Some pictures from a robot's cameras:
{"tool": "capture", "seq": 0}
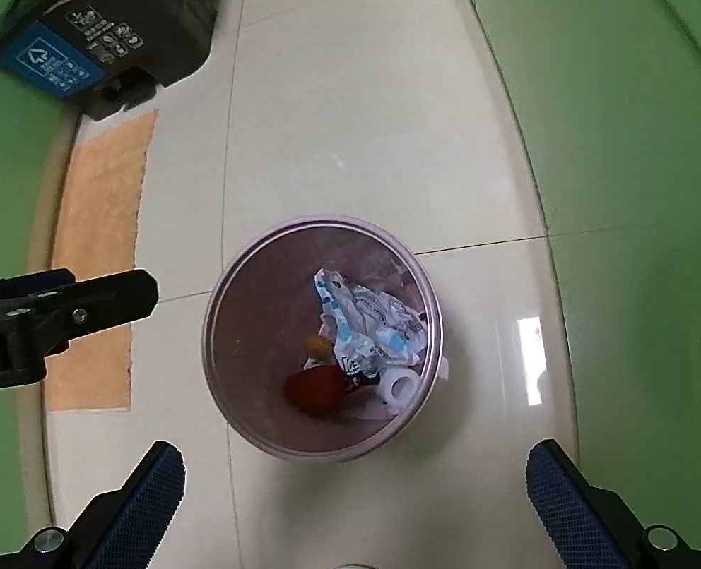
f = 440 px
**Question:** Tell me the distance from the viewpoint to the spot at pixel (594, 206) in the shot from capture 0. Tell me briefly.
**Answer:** Depth: 0.281 m.

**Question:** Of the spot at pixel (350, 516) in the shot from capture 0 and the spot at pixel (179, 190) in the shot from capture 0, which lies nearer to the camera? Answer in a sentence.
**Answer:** The spot at pixel (350, 516) in the shot from capture 0 sits closer.

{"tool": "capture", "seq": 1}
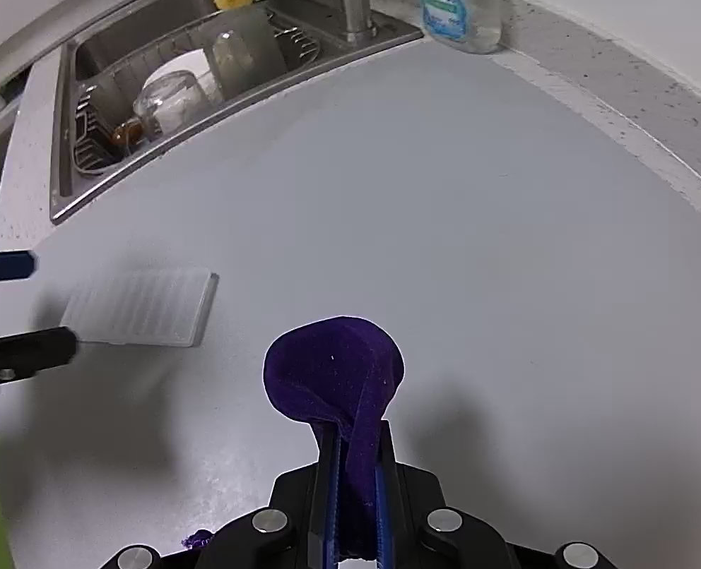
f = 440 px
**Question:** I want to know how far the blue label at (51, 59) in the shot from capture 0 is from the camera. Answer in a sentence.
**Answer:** It's roughly 0.643 m from the lens.

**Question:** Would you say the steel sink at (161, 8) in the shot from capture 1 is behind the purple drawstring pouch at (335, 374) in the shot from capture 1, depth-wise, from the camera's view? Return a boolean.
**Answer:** True

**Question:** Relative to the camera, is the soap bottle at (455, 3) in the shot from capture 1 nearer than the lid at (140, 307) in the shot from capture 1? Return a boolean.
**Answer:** False

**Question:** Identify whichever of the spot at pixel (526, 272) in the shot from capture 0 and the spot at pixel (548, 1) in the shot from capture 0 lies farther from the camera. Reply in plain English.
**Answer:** Farther: the spot at pixel (526, 272) in the shot from capture 0

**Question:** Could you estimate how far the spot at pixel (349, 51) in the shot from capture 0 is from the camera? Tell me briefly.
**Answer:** About 0.691 m.

